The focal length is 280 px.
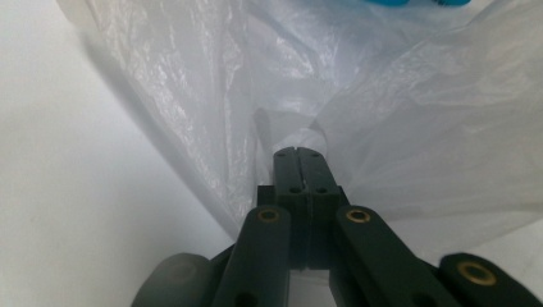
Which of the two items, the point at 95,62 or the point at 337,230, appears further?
the point at 95,62

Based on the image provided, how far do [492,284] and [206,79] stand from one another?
141 mm

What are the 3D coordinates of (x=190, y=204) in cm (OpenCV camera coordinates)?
(-3.2, 2.0, 11.0)

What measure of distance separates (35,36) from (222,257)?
0.145 meters

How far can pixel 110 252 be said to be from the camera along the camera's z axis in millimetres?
104

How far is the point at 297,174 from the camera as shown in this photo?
0.093 metres

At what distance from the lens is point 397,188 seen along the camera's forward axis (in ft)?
0.466

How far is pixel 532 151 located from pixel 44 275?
23.6 centimetres

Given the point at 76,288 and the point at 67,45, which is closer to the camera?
the point at 76,288

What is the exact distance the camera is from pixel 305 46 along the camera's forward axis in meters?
0.166

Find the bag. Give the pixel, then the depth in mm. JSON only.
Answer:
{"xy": [396, 96], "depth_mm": 165}

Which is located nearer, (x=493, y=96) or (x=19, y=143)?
(x=19, y=143)

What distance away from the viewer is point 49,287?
99 mm

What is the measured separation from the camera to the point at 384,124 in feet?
0.526

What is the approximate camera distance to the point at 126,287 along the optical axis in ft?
0.329

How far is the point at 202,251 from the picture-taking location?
105mm

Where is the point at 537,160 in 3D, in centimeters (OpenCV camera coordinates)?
(14.3, 0.4, 14.9)
